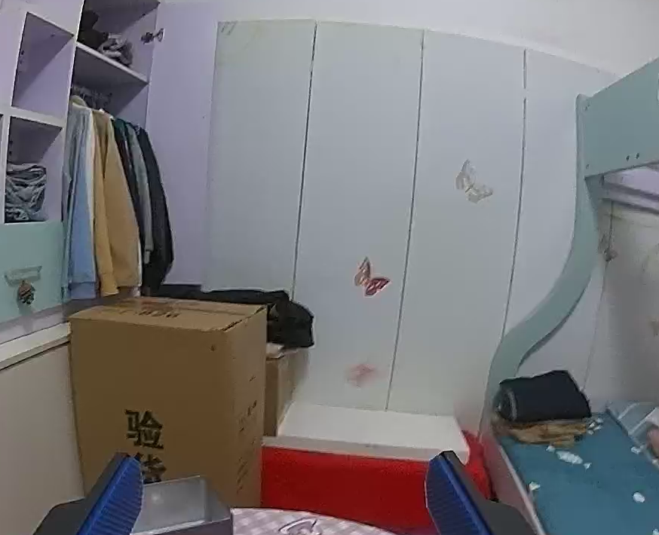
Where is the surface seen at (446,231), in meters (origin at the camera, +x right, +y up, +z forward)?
(0.424, 0.136, 1.655)

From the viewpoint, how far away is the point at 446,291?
1669mm

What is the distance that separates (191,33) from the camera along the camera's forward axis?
1586 mm

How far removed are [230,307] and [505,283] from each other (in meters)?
1.01

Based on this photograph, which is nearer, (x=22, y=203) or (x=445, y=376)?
(x=22, y=203)

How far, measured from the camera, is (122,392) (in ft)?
3.37

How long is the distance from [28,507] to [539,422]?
154.2cm

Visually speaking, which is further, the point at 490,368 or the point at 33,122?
the point at 490,368

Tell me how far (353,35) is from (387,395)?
54.18 inches

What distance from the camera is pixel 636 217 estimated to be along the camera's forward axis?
157.0cm

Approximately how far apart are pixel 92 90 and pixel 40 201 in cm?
63.9

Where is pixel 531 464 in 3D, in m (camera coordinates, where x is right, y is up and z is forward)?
(0.626, -0.569, 1.228)

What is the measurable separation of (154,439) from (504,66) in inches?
67.90

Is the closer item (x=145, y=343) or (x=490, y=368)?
(x=145, y=343)

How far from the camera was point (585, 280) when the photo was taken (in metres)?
1.59

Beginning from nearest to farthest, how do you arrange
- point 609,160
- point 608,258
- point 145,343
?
point 145,343 < point 609,160 < point 608,258

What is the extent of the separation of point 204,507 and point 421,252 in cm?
131.8

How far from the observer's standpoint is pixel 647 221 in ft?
5.13

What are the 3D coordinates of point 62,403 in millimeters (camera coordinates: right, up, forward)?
(-684, -332, 1016)

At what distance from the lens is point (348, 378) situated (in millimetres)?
1724

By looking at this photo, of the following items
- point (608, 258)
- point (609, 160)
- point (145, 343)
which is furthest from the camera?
point (608, 258)

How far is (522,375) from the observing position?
1.65 metres

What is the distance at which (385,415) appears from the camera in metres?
1.67
